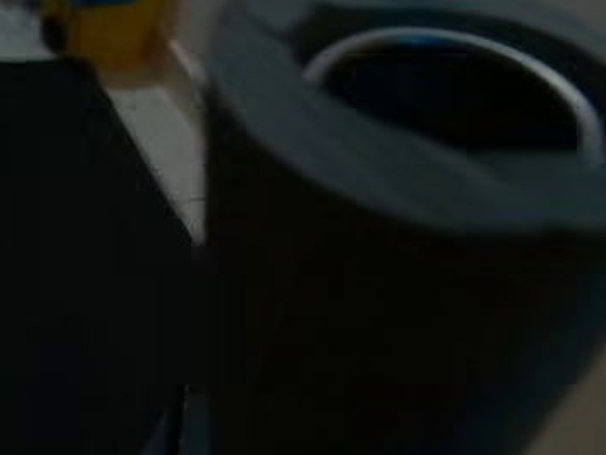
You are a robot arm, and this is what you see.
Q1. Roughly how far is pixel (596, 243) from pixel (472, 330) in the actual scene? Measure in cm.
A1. roughly 0.9 cm

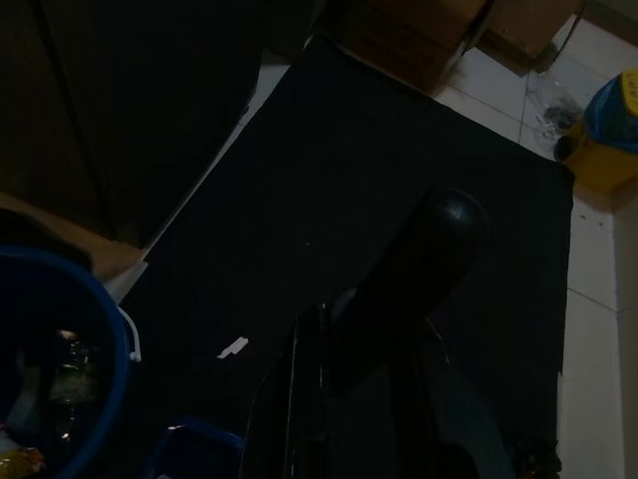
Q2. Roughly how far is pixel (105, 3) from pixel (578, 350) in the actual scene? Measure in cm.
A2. roughly 104.5 cm

